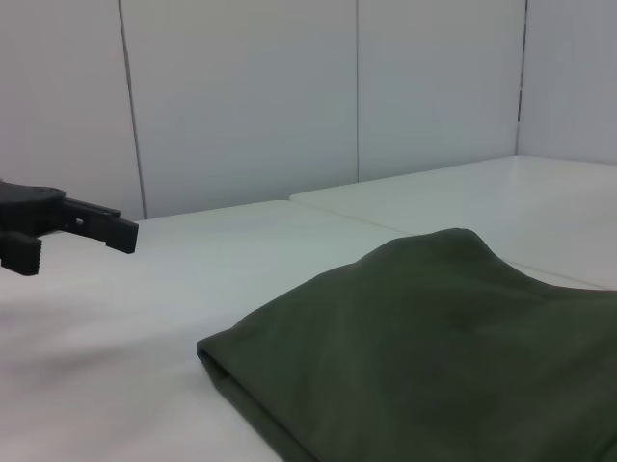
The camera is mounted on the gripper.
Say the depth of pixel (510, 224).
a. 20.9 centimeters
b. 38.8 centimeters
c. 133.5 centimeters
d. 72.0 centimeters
d. 72.0 centimeters
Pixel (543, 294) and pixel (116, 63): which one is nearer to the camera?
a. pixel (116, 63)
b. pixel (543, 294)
b. pixel (543, 294)
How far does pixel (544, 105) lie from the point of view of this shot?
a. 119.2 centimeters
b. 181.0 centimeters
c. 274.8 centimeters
a. 119.2 centimeters
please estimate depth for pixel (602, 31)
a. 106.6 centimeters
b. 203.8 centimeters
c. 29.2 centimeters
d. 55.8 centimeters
a. 106.6 centimeters
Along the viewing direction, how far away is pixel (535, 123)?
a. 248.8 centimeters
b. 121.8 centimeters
b. 121.8 centimeters
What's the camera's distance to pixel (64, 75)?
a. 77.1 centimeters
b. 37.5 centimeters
a. 77.1 centimeters
